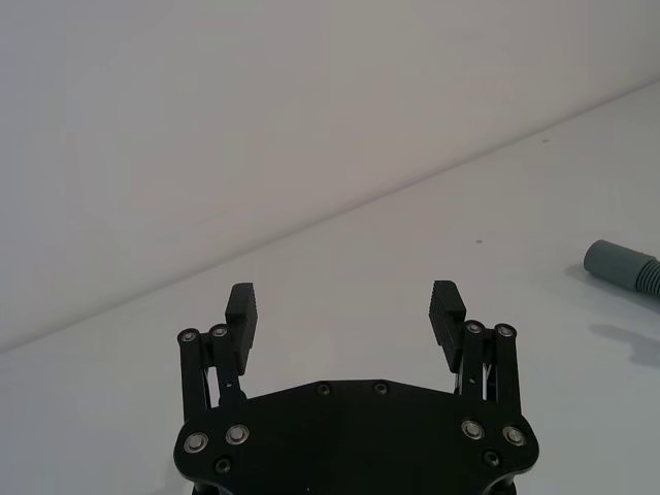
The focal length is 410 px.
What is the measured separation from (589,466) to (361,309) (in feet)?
0.581

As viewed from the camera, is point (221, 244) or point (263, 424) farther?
point (221, 244)

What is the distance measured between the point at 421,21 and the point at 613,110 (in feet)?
1.001

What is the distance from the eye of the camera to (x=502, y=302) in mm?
298

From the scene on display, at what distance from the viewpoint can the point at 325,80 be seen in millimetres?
402

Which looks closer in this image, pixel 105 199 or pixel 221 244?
pixel 105 199

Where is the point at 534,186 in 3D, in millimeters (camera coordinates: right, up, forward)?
(212, 65, 418)

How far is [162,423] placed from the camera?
27.9 centimetres

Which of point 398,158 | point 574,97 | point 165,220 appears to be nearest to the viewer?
point 165,220

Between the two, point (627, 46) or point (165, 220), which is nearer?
point (165, 220)

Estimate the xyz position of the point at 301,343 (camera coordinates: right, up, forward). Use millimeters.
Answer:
(-22, -74, 314)

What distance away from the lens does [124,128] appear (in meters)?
0.351

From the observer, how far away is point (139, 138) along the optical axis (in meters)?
0.360

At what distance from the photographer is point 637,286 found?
10.68 inches

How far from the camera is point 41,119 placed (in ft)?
1.054

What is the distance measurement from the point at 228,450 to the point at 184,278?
363 millimetres

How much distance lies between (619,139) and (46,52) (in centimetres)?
56.5

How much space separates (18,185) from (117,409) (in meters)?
0.205

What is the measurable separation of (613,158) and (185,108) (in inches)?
17.12

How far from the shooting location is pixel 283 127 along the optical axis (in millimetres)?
408

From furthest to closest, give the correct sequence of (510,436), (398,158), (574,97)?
1. (574,97)
2. (398,158)
3. (510,436)

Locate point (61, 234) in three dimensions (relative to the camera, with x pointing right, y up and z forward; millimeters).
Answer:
(-248, 13, 372)

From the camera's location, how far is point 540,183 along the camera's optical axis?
0.420 meters
